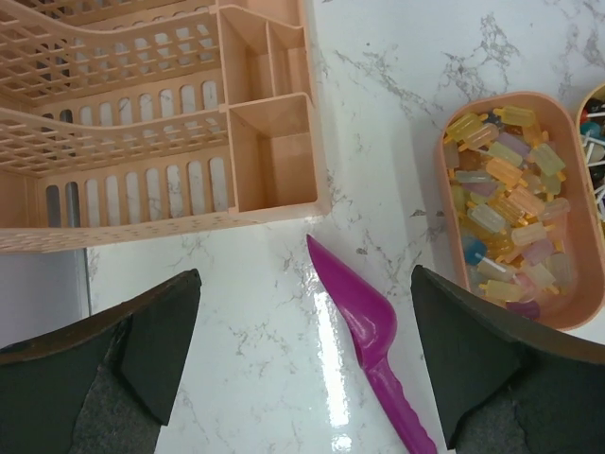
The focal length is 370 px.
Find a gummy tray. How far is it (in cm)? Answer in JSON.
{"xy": [568, 311], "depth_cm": 29.7}
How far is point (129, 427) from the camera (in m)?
0.09
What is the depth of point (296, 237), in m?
0.36
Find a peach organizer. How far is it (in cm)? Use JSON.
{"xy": [163, 120], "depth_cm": 29.3}
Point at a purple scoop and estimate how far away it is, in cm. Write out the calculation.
Pixel: (369, 314)
Edges: (357, 351), (395, 333)
Apparent span = sqrt((395 - 357)^2 + (351 - 333)^2) = 42 px
Real span: about 3.5 cm
Depth = focal length * real span / apparent span = 370 * 3.5 / 42 = 30.8 cm
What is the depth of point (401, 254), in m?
0.34
